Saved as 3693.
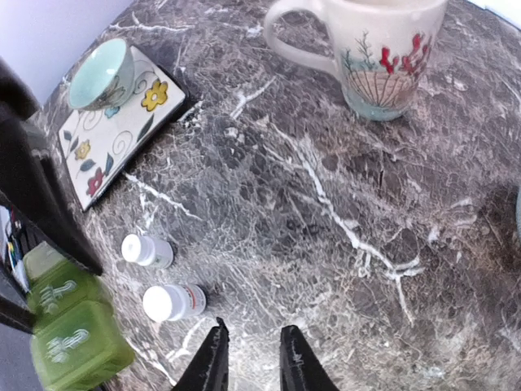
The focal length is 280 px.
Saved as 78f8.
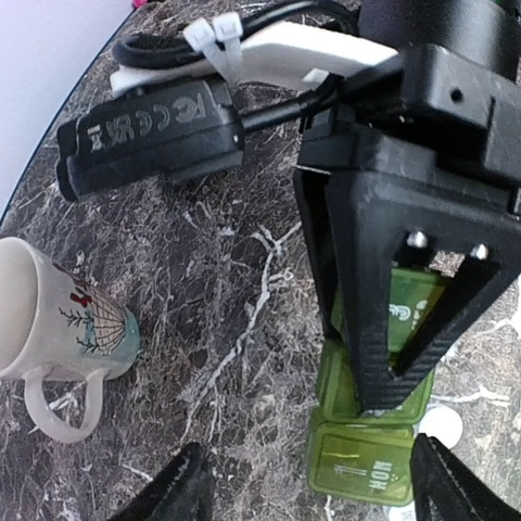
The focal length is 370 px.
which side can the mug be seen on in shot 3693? Left.
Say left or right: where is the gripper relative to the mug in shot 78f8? Right.
